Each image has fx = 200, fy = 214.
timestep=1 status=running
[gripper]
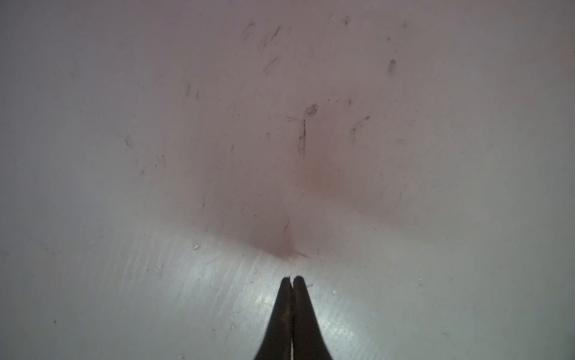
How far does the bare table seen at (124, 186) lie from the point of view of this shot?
102 millimeters
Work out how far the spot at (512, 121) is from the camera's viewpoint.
103 millimeters
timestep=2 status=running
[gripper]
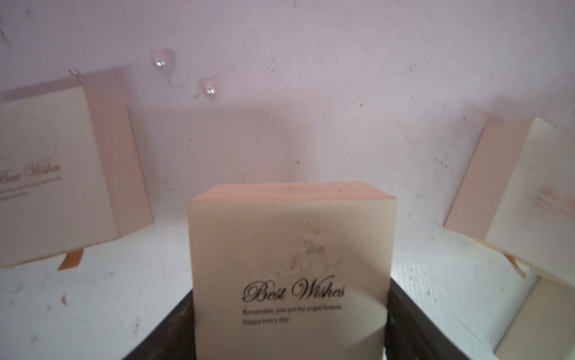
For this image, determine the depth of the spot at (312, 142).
167 millimeters
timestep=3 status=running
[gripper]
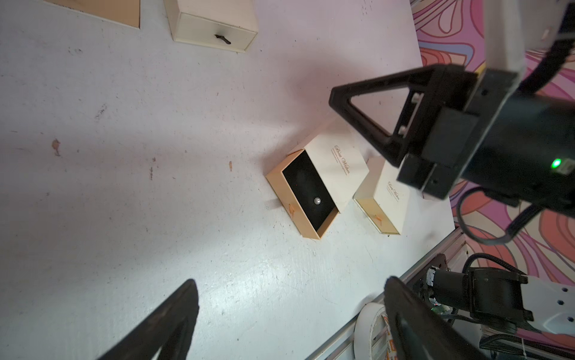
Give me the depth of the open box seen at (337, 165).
259 millimeters
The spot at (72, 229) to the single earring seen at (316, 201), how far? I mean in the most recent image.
210 millimeters
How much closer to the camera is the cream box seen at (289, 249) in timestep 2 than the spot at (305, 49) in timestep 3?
228 millimeters
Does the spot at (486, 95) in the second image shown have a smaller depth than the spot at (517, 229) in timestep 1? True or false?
false
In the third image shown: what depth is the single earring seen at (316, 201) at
243 millimeters
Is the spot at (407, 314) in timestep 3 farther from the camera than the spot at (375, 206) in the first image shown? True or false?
false
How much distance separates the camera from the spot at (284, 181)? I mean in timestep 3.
217 millimeters
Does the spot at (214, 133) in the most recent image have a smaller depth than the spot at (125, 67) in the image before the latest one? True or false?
false
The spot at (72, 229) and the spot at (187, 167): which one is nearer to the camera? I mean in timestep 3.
the spot at (72, 229)
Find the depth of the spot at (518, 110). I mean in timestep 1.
103 millimeters
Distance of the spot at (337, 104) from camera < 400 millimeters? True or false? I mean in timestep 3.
true
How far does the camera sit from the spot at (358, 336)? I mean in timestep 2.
81 millimeters
